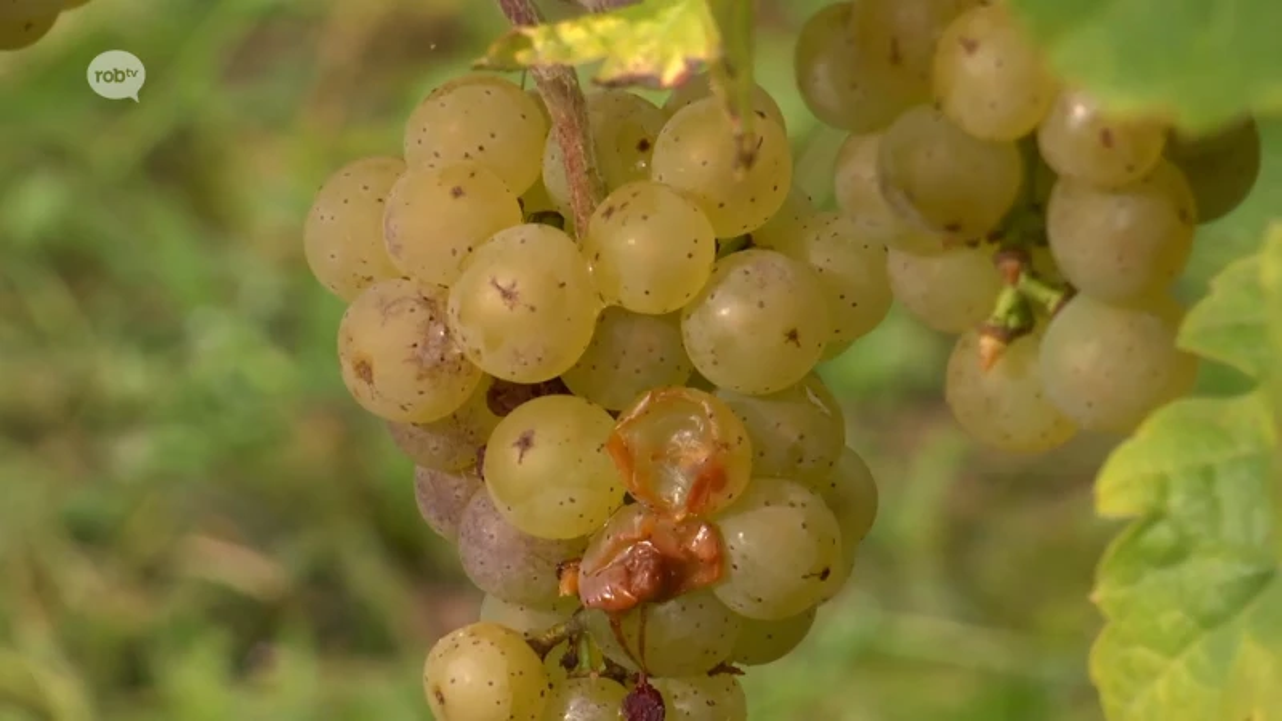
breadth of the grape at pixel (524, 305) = 14 millimetres
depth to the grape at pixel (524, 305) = 180 millimetres
